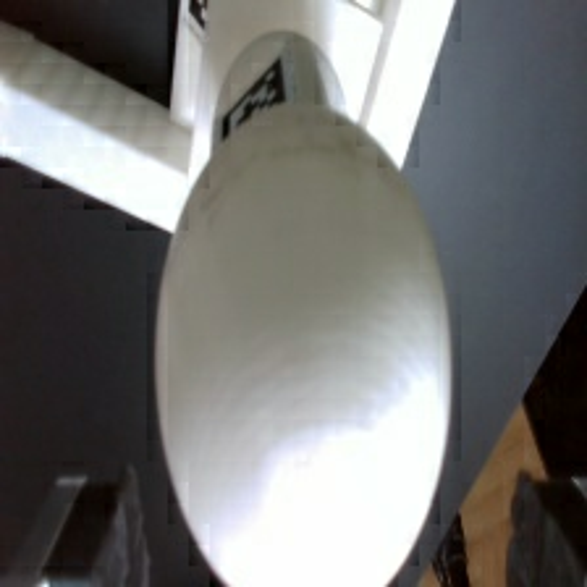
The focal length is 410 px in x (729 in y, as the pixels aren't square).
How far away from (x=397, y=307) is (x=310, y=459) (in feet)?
0.065

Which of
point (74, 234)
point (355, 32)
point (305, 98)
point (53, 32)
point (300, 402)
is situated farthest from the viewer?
point (74, 234)

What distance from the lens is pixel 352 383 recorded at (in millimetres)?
64

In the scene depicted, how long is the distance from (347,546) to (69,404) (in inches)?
10.58

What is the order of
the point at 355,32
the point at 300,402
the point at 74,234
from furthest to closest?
the point at 74,234 → the point at 355,32 → the point at 300,402

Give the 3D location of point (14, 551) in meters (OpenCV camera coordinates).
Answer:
(-0.231, 0.121, 0.337)

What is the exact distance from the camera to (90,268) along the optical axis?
24.4cm

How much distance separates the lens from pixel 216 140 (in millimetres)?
118

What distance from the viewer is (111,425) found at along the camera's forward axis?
290 mm

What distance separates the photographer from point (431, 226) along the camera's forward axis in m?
0.243

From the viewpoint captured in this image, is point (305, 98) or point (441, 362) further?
point (305, 98)

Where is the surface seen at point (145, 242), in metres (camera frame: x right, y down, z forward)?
(-0.088, -0.015, 0.239)

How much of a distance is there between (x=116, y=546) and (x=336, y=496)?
40 mm

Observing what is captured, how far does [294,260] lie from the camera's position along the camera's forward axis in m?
0.066

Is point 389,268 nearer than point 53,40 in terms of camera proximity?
Yes

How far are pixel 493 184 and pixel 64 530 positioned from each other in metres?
0.228

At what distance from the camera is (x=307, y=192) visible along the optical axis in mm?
68

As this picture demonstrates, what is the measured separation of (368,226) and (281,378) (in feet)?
0.066

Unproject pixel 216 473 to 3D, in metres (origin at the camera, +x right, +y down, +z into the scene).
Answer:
(-0.013, 0.017, 0.068)

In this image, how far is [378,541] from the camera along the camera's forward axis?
0.070 meters

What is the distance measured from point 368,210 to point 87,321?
237 mm

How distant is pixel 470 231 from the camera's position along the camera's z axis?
244 millimetres

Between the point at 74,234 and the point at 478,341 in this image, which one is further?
the point at 478,341
